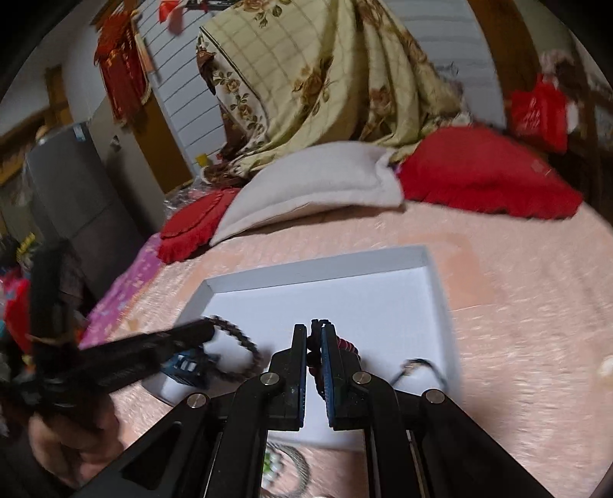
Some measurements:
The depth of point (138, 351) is 10.9 centimeters.
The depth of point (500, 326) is 16.3 centimeters.
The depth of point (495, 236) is 24.7 centimeters.
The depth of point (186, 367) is 23.2 centimeters.
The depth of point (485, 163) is 28.7 centimeters.
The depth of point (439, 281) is 19.8 centimeters.
